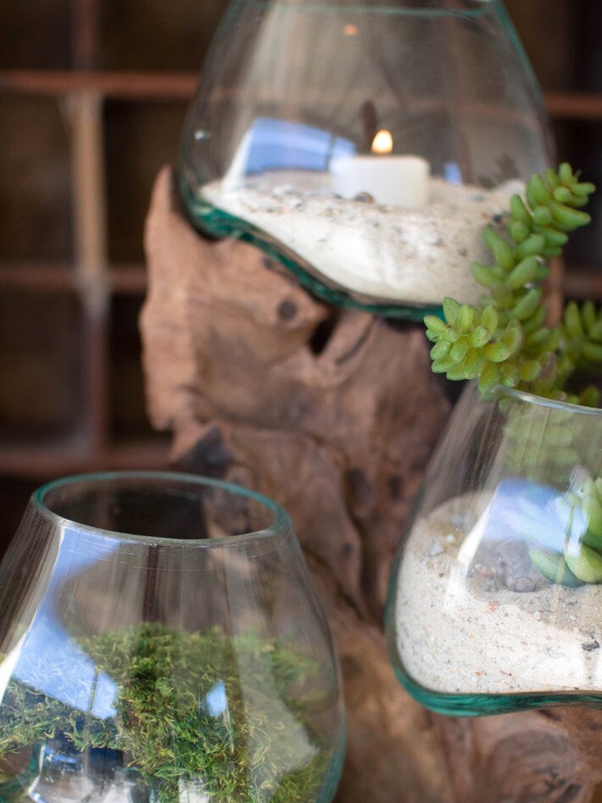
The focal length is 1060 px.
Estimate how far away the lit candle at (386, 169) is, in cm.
57.6
